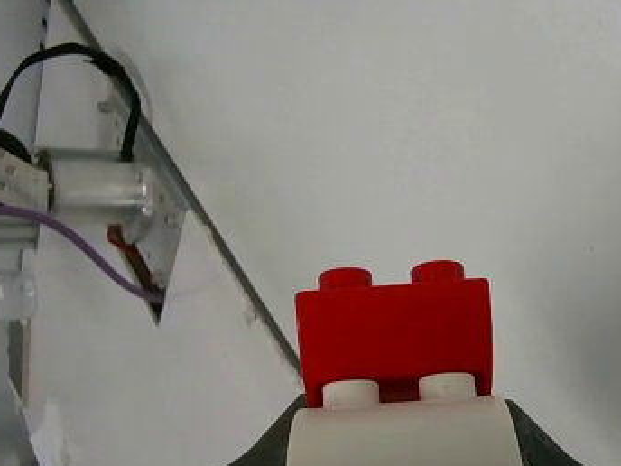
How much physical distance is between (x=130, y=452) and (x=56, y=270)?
0.28m

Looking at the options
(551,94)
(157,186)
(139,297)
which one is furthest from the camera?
(139,297)

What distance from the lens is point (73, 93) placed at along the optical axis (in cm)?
81.0

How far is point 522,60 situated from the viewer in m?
0.30

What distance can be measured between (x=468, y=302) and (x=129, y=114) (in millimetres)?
596

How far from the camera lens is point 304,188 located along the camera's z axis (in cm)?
45.1

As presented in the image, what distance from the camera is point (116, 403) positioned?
0.76 meters

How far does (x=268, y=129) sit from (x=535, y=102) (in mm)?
223

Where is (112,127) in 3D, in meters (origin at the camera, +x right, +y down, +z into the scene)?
(-0.179, -0.095, 0.702)

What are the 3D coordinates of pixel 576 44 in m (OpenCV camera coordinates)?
(0.106, -0.076, 0.280)

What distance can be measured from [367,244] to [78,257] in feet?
1.70

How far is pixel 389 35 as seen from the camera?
379 millimetres

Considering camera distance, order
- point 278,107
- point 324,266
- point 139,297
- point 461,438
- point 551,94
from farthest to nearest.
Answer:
point 139,297
point 278,107
point 324,266
point 551,94
point 461,438

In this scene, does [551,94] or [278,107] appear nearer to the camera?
[551,94]

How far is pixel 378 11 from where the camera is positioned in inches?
15.19

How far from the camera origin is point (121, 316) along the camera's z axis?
72.5 centimetres

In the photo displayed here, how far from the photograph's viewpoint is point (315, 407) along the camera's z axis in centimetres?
11.5

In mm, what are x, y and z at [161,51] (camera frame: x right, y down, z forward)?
(-120, -148, 629)

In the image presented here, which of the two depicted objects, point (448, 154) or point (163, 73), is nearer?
point (448, 154)

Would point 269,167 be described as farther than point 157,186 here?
No

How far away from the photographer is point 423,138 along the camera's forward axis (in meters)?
0.36

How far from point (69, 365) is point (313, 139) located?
57.5 cm

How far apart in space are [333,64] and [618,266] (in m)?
0.22
